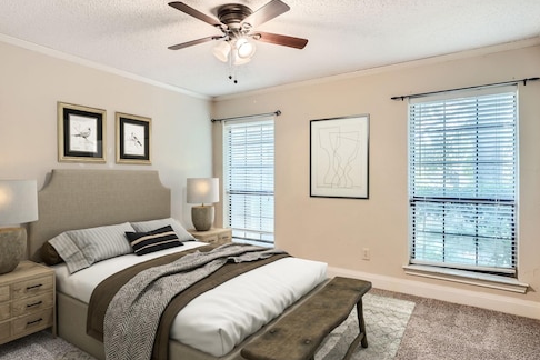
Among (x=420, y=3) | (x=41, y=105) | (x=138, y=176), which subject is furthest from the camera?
(x=138, y=176)

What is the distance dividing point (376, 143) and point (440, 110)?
736 mm

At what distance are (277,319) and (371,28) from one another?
241 cm

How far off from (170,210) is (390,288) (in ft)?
9.39

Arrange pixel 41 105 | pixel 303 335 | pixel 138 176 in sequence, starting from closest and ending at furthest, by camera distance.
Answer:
pixel 303 335, pixel 41 105, pixel 138 176

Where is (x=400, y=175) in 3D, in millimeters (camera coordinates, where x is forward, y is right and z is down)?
(3866, 1461, -56)

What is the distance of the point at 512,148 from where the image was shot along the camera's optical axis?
3.34 meters

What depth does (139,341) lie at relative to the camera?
1984 millimetres

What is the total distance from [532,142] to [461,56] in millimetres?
1073

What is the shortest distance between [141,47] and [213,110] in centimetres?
212

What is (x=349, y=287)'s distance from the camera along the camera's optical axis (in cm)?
261

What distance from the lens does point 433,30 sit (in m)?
2.95

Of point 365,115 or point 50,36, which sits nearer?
point 50,36

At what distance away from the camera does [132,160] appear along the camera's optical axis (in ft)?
13.1

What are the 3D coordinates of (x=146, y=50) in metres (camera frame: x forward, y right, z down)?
(3.26, -1.21, -1.26)

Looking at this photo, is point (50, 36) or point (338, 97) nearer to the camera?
point (50, 36)

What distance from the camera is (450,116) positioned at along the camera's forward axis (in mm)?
3626

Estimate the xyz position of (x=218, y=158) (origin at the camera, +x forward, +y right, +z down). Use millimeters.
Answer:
(5231, -807, -336)

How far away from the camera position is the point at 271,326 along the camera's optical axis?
6.91ft

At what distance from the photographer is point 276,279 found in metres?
2.56

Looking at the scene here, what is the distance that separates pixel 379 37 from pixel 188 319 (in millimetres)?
2763

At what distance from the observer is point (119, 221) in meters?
3.72
